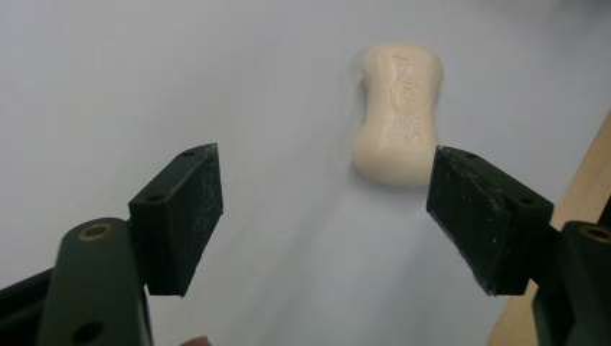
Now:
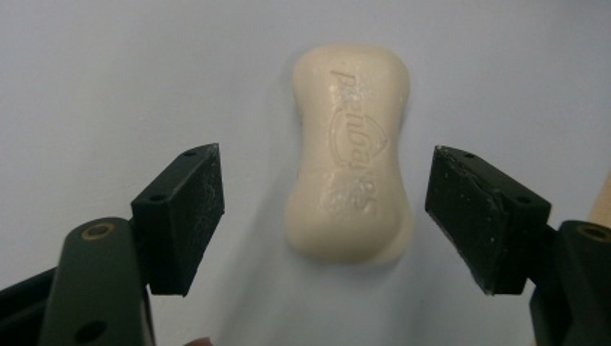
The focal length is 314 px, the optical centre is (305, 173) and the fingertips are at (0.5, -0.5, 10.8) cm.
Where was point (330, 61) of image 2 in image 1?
[392, 49]
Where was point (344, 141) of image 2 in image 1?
[400, 97]
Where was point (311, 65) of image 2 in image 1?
[378, 51]
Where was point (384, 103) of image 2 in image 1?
[428, 77]
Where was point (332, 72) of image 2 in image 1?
[393, 55]
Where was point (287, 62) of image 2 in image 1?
[356, 55]
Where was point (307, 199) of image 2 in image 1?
[373, 131]
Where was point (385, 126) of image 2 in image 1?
[427, 91]
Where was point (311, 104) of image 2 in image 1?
[378, 74]
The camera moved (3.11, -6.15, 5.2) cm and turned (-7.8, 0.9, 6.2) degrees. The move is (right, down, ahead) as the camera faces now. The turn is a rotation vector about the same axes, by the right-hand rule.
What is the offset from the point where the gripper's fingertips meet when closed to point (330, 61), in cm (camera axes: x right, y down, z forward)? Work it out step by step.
Same point in image 1: (392, 49)
Lens distortion: small
With the camera's turn undone = (392, 49) rotated by (7.8, -0.9, -6.2) degrees = (375, -12)
Shift in y = -12 - 61 = -73 px
Pixels from centre = -12 - 173 = -185 px
Depth = (focal length · move down - pixels from centre · move ahead) / shift = (314 · (-6.15) - (-185) · 5.2) / (-73) = (-1931.1 - (-962)) / (-73) = -969.1 / (-73) = 13.3 cm
Right of the camera = (x - centre x) · depth / focal length = (330 - 305) · 13.3 / 314 = 1.1 cm
Down from the camera = (y - centre y) · depth / focal length = (61 - 173) · 13.3 / 314 = -4.7 cm
Offset = (right, down, depth) - fingertips = (1.1, -4.7, 13.3) - (0.5, -0.5, 10.8) = (0.6, -4.2, 2.5) cm
Between the fingers? no
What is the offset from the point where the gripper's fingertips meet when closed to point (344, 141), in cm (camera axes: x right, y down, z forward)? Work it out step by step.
Same point in image 1: (400, 97)
Lens distortion: small
With the camera's turn undone = (400, 97) rotated by (7.8, -0.9, -6.2) degrees = (387, 40)
Shift in y = 40 - 141 = -101 px
Pixels from centre = 40 - 173 = -133 px
Depth = (focal length · move down - pixels from centre · move ahead) / shift = (314 · (-6.15) - (-133) · 5.2) / (-101) = (-1931.1 - (-691.6)) / (-101) = -1239.5 / (-101) = 12.3 cm
Right of the camera = (x - centre x) · depth / focal length = (344 - 305) · 12.3 / 314 = 1.5 cm
Down from the camera = (y - centre y) · depth / focal length = (141 - 173) · 12.3 / 314 = -1.3 cm
Offset = (right, down, depth) - fingertips = (1.5, -1.3, 12.3) - (0.5, -0.5, 10.8) = (1.0, -0.8, 1.5) cm
Between the fingers? no
